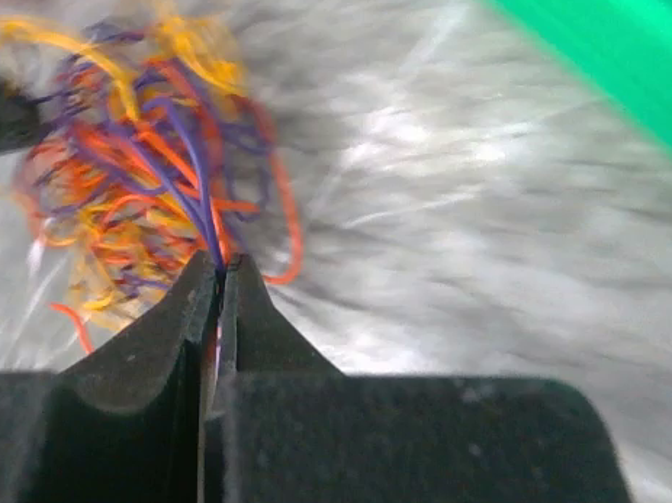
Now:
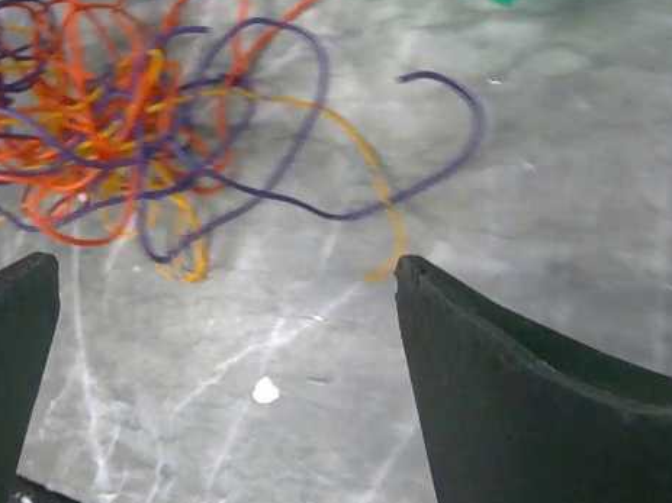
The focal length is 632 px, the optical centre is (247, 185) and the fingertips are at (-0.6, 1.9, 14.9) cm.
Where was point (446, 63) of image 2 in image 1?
[653, 256]
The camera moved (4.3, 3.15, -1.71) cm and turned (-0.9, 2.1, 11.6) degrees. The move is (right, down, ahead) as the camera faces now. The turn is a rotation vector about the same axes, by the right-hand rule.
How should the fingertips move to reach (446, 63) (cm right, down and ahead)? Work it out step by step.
Same point in image 1: (653, 256)
Lens distortion: small
With the camera's turn undone = (653, 256) rotated by (0.9, -2.1, -11.6) degrees = (626, 166)
Shift in x = 626 - 446 = 180 px
Pixels from centre = 626 - 247 = 379 px
Depth = (focal length · move right - pixels from centre · move ahead) / shift = (632 · 4.3 - 379 · (-1.71)) / 180 = (2717.6 - (-648.09)) / 180 = 3365.69 / 180 = 18.7 cm
Right of the camera = (x - centre x) · depth / focal length = (446 - 247) · 18.7 / 632 = 5.9 cm
Down from the camera = (y - centre y) · depth / focal length = (63 - 185) · 18.7 / 632 = -3.6 cm
Offset = (right, down, depth) - fingertips = (5.9, -3.6, 18.7) - (-0.6, 1.9, 14.9) = (6.5, -5.5, 3.8) cm
Between the fingers? no
